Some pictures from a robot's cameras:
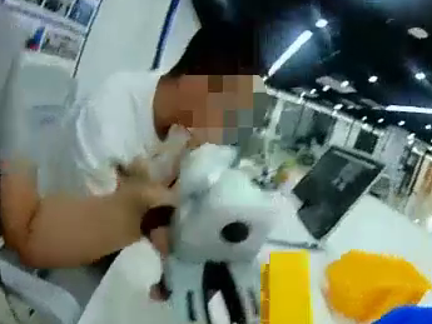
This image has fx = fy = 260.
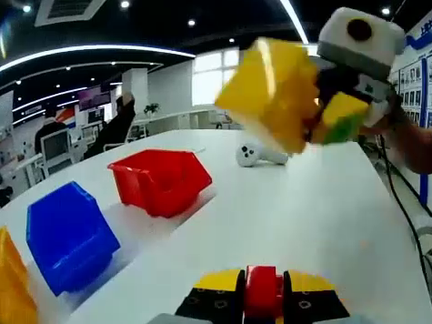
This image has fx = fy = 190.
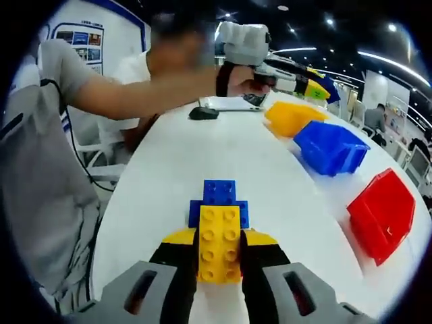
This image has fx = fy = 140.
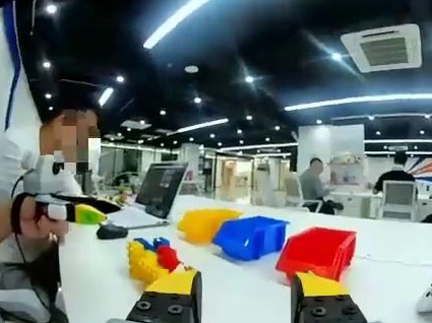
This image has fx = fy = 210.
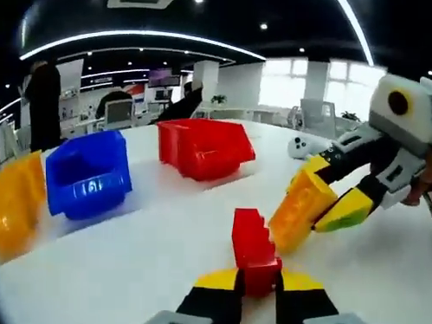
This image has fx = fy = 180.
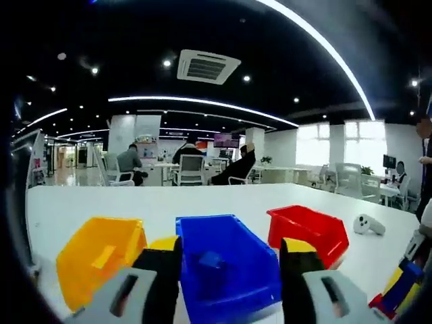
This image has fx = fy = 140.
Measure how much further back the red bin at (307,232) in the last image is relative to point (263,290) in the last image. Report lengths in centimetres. 7.9 cm.
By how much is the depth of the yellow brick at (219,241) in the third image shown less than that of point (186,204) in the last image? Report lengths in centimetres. 43.7 cm.
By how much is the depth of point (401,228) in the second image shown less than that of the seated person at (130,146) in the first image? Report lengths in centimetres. 36.7 cm.
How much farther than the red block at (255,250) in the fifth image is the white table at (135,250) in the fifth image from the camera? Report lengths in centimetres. 3.4 cm.
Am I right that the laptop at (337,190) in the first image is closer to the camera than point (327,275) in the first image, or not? Nope.
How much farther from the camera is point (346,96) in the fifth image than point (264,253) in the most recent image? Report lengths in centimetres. 283.2 cm.
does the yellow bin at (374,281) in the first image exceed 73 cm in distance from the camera Nope.
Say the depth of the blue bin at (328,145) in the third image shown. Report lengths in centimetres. 29.7 cm.
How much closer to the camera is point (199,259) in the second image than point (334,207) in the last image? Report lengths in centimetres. 30.6 cm.
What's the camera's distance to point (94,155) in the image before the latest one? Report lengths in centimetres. 29.2 cm.
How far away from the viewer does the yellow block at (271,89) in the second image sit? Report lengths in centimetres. 6.7 cm.
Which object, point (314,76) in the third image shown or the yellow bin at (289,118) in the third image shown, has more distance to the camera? The yellow bin at (289,118) in the third image shown.
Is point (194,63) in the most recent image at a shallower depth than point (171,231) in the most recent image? Nope.
